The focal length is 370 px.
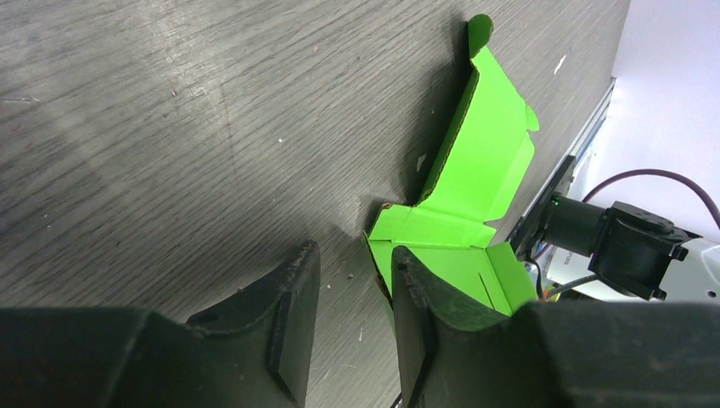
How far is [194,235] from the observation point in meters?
0.111

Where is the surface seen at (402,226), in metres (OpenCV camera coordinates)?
(0.023, 0.011, 0.201)

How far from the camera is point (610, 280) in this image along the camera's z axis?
1.324 feet

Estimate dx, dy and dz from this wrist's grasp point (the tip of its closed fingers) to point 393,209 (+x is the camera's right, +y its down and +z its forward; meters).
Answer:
(0.020, -0.016, 0.037)

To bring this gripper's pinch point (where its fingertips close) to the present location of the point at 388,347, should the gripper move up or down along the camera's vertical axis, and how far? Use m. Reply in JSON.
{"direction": "down", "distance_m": 0.078}

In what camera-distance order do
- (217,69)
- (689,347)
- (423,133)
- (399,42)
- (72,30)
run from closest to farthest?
1. (689,347)
2. (72,30)
3. (217,69)
4. (399,42)
5. (423,133)

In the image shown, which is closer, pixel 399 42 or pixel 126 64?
pixel 126 64

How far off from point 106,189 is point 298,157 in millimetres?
61

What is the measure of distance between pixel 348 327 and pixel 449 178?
102 millimetres

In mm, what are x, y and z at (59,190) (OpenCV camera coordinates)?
(-68, -4, 82)

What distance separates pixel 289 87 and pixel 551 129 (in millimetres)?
359

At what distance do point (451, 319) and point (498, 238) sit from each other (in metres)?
0.327

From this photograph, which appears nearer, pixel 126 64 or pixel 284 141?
pixel 126 64

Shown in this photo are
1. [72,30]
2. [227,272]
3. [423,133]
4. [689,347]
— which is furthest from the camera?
[423,133]

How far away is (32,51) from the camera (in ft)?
0.234

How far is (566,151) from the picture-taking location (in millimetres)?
491

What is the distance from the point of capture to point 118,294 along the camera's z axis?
0.099m

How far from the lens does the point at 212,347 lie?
0.152 ft

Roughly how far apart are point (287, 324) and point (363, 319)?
0.136m

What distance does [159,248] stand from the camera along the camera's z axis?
104 millimetres

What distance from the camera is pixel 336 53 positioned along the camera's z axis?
0.131 m

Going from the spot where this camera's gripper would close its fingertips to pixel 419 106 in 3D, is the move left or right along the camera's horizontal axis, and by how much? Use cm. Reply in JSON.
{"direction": "right", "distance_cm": 3.2}

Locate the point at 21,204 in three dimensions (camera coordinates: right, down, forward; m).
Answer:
(-0.072, 0.000, 0.077)

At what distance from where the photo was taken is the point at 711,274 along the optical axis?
1.084 ft

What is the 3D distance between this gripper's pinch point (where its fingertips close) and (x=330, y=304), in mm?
44

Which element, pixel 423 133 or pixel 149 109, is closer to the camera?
pixel 149 109

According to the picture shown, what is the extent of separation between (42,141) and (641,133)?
0.785 m
